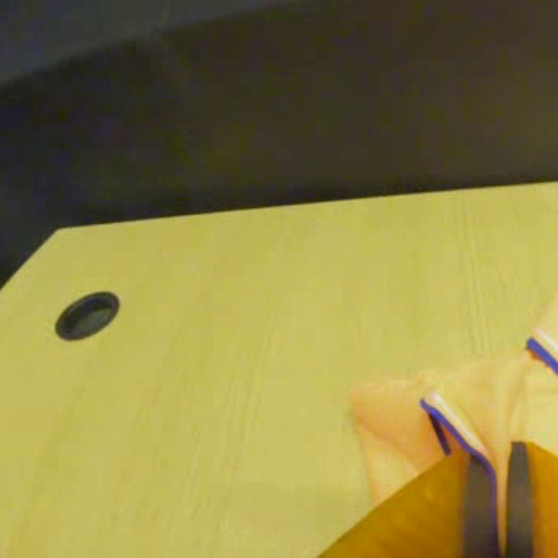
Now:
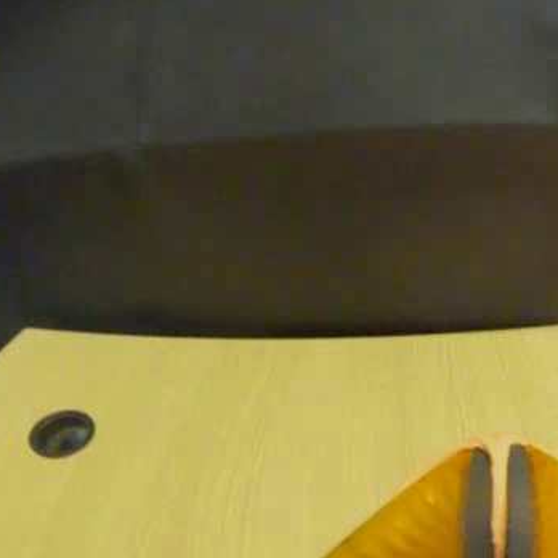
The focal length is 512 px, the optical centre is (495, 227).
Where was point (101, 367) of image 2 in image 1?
[127, 251]
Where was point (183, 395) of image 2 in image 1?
[205, 264]
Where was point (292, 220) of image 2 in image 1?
[308, 89]
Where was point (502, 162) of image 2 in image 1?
[508, 21]
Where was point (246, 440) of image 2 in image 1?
[261, 295]
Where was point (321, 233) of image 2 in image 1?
[336, 99]
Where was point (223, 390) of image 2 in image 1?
[243, 255]
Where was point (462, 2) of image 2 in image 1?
out of view
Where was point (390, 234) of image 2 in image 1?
[403, 96]
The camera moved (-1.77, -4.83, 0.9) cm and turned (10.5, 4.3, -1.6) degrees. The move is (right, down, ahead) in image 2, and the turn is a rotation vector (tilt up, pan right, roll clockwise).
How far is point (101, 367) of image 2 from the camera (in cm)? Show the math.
In image 1: (127, 251)
Lens distortion: too large to triangulate
Estimated depth ~ 29.0 cm
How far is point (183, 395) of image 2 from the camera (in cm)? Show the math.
In image 1: (205, 264)
Lens distortion: too large to triangulate
Estimated depth ~ 27.9 cm
